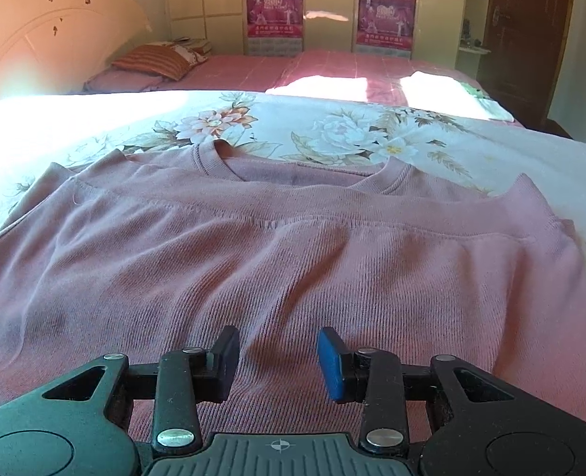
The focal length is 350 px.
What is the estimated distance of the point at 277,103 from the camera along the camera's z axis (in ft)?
1.450

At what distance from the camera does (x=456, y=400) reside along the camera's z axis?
65 mm

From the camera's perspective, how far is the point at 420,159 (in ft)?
1.136

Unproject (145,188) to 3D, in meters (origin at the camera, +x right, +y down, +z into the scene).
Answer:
(-0.126, -0.043, 0.286)

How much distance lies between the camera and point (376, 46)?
2146 mm

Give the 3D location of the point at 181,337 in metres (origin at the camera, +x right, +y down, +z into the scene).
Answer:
(-0.059, 0.052, 0.176)

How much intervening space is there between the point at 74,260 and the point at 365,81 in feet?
4.485

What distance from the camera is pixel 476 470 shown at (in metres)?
0.043

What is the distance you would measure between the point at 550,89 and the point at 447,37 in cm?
134.6

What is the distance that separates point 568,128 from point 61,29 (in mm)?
3757

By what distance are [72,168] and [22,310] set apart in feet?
0.633

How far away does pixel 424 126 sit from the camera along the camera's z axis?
1.303 feet

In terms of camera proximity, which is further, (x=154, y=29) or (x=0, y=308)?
(x=154, y=29)

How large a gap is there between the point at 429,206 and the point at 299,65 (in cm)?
150.8

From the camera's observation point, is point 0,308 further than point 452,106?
No

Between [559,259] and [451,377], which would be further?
[559,259]

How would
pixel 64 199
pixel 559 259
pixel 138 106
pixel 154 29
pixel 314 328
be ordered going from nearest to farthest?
1. pixel 314 328
2. pixel 559 259
3. pixel 64 199
4. pixel 138 106
5. pixel 154 29

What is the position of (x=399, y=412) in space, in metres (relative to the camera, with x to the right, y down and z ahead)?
(0.022, 0.036, 0.065)

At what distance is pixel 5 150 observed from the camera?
15.43 inches

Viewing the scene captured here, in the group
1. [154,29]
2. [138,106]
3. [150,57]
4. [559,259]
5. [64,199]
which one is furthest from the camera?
[154,29]

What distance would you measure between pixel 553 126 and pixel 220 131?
3.474 meters

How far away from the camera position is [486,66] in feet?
7.960

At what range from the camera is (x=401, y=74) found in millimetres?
1480
